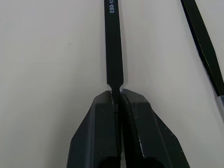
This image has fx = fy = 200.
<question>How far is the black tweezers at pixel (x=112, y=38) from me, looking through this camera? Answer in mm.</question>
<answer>Measured from the camera, the black tweezers at pixel (x=112, y=38) is 118 millimeters away.</answer>
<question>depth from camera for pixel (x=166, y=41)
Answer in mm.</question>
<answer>Along the camera's viewing axis, pixel (x=166, y=41) is 120 millimeters out.</answer>
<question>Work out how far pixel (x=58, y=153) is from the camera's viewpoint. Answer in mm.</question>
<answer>Along the camera's viewing axis, pixel (x=58, y=153) is 91 millimeters out.</answer>
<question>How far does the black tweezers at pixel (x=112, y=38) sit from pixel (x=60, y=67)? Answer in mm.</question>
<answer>A string stretched from pixel (x=60, y=67) to the black tweezers at pixel (x=112, y=38) would measure 35 millimeters.</answer>
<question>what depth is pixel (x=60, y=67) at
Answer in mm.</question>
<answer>The camera is separated from pixel (x=60, y=67) by 111 millimeters.</answer>
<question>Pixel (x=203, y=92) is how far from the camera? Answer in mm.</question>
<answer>Pixel (x=203, y=92) sits 107 millimeters from the camera.</answer>
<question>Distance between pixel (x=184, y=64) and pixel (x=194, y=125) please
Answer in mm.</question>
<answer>The estimated distance from pixel (x=194, y=125) to pixel (x=184, y=64) is 34 millimeters.</answer>
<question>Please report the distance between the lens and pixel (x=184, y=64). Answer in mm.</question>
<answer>From the viewpoint of this photo, pixel (x=184, y=64) is 114 millimeters away.</answer>
